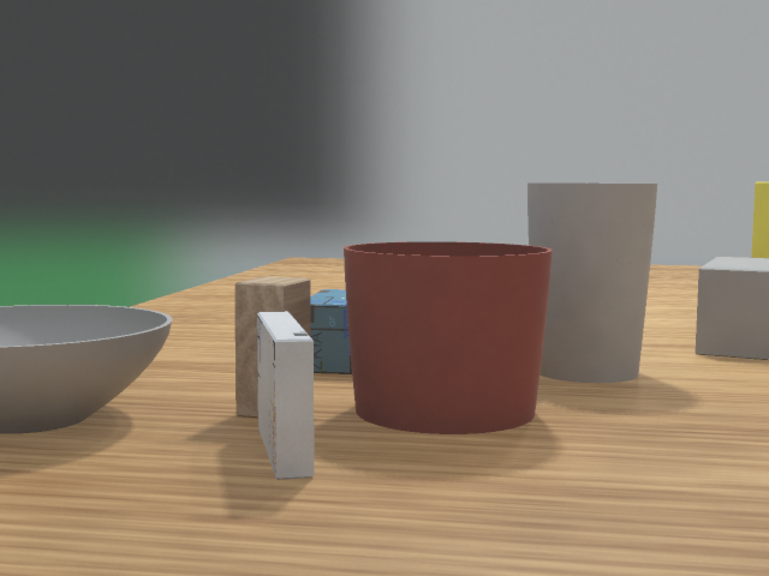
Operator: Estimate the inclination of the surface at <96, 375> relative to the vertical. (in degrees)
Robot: 36
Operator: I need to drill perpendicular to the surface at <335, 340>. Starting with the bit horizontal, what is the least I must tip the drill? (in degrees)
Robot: 0
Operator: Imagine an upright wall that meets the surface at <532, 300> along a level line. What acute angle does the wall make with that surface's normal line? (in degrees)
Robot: 86
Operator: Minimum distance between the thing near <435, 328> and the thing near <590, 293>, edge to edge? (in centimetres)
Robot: 1.4
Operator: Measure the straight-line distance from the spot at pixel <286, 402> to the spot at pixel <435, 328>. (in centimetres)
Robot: 8.2
